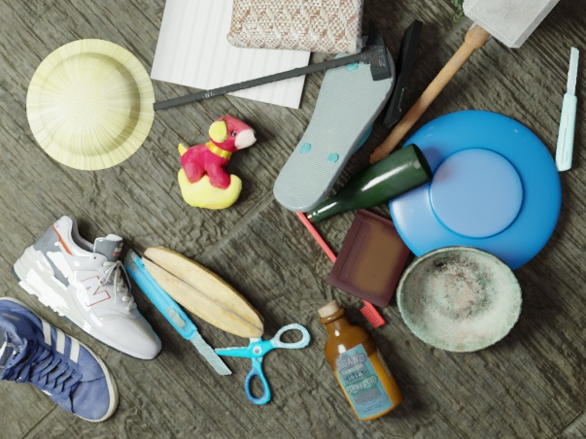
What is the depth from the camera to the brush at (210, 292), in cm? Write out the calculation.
Edges: (143, 250), (261, 337)
True span parallel to the image plane ≈ 19.9 cm
Span in the image = √((261 − 143)² + (337 − 250)²) = 147 px
Focal length ≈ 890 px
Depth = focal length × true span ÷ span in the image = 890 × 19.9 ÷ 147 = 120.5 cm
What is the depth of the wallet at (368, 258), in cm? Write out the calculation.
Edges: (389, 220), (356, 297)
True span parallel to the image plane ≈ 11.3 cm
Span in the image = √((389 − 356)² + (297 − 220)²) = 84 px
Depth = focal length × true span ÷ span in the image = 890 × 11.3 ÷ 84 = 119.7 cm
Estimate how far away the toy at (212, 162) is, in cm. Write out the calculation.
Edges: (223, 115), (223, 209)
True span parallel to the image plane ≈ 12.8 cm
Span in the image = 209 − 115 = 94 px
Depth = focal length × true span ÷ span in the image = 890 × 12.8 ÷ 94 = 121.2 cm
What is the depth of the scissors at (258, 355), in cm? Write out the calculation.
Edges: (243, 382), (310, 335)
True span parallel to the image plane ≈ 11.2 cm
Span in the image = √((310 − 243)² + (382 − 335)²) = 82 px
Depth = focal length × true span ÷ span in the image = 890 × 11.2 ÷ 82 = 121.6 cm
